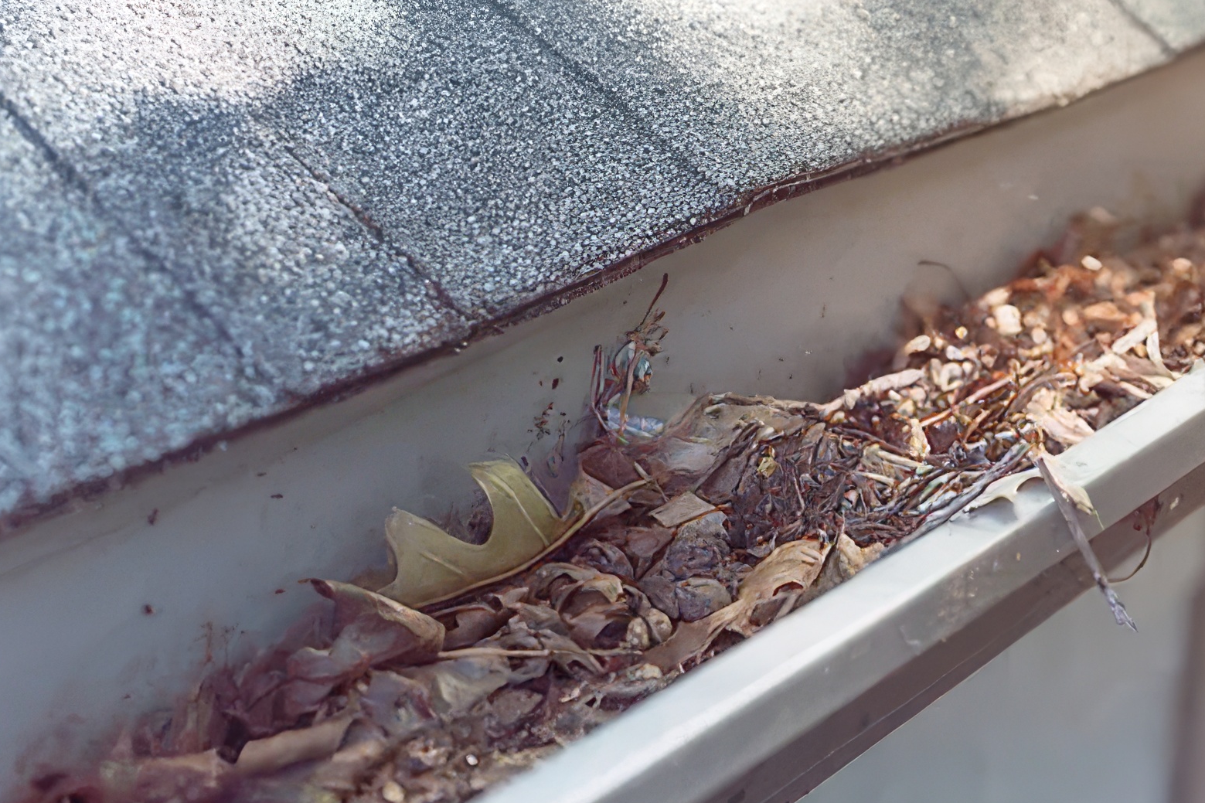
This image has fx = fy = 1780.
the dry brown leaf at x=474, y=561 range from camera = 24.9 inches
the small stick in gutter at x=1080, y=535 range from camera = 25.1 inches
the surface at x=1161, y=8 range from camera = 35.8 inches
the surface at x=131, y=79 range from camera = 24.5 inches
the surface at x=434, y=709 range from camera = 23.3 inches
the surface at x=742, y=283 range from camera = 29.1 inches
